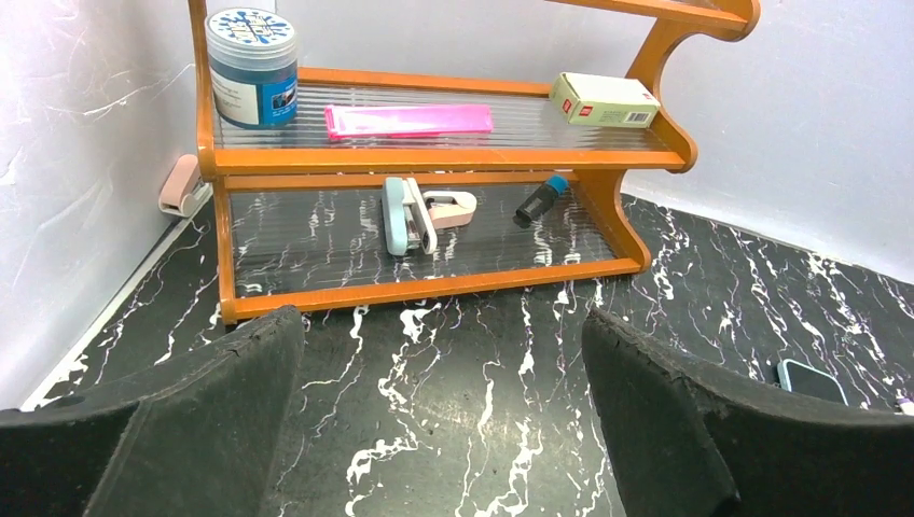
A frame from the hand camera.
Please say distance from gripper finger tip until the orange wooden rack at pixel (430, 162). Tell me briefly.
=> 27 centimetres from the fingertips.
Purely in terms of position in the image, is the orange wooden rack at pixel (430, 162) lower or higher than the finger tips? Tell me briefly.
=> In the image, the orange wooden rack at pixel (430, 162) appears higher than the finger tips.
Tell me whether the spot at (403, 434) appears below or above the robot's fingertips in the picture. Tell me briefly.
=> In the picture, the spot at (403, 434) is below the robot's fingertips.
